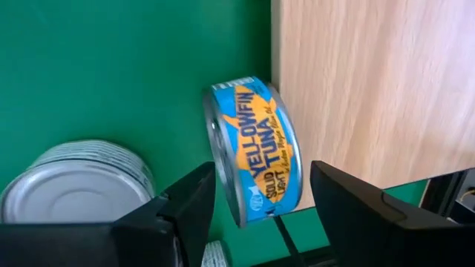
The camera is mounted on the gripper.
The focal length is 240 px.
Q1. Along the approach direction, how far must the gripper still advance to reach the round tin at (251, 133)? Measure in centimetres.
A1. 0.6

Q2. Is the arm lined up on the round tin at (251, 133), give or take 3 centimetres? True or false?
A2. true

